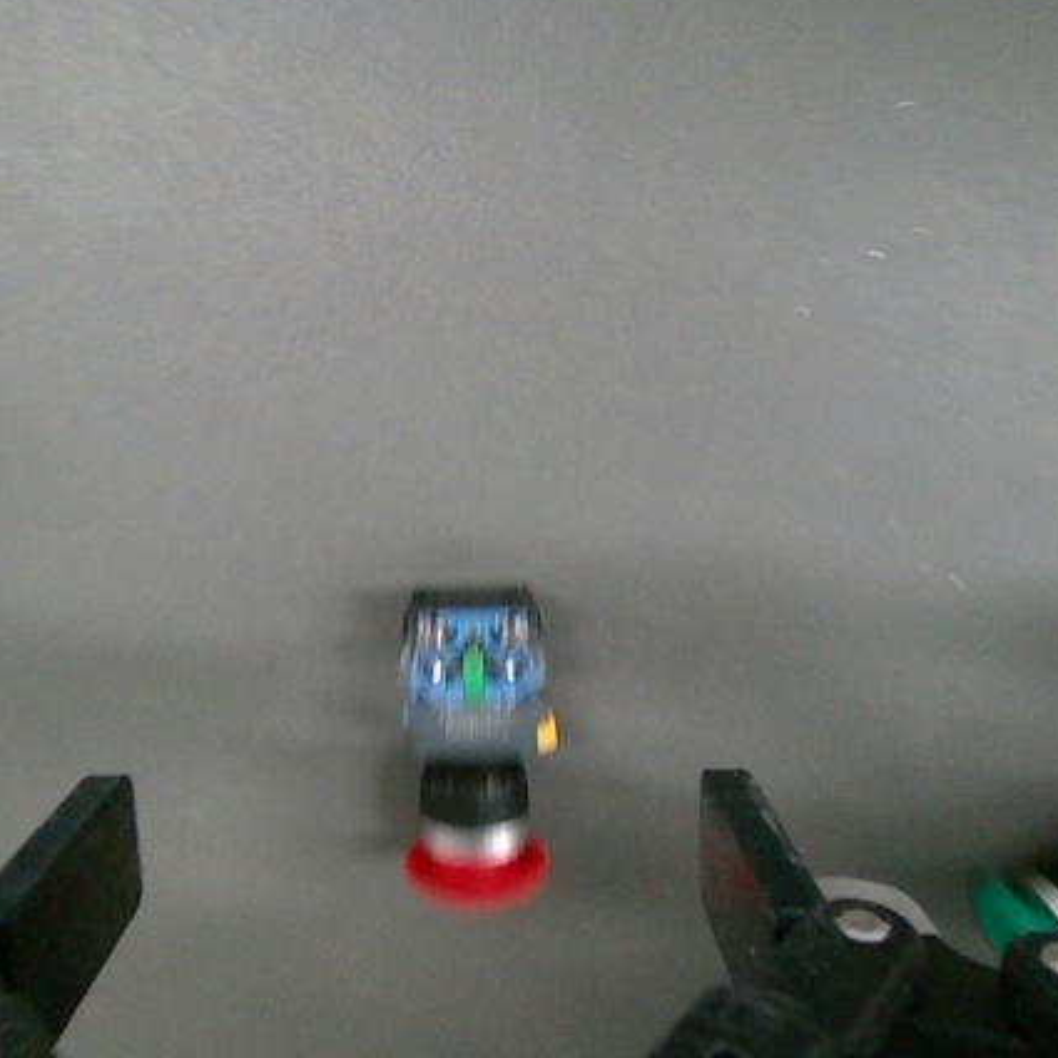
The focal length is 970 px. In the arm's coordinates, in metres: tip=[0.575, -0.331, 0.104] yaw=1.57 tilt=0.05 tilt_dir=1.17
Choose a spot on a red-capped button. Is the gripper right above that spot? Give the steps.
Red-capped button: at (476, 735)
Where the gripper would land: (428, 679)
Offset right in the picture ≈ 0.012 m
Offset up in the picture ≈ -0.015 m
Picture right, in the arm's axes = (cos(yaw), sin(yaw)) = (cos(1.57), sin(1.57)) = (0.001, 1.000)
Picture up, in the arm's axes = (-sin(yaw), cos(yaw)) = (-1.000, 0.001)
Move = offset right × picture right + offset up × picture up = 0.012 × (0.001, 1.000) + (-0.015) × (-1.000, 0.001) = (0.015, 0.012) m
Target = tip + move = (0.575, -0.331) + (0.015, 0.012) = (0.590, -0.319) m
Distance to move = √(0.015² + 0.012²) = 0.019 m
Lined up (within 0.02 m)? 0.019 < 0.02, so yes
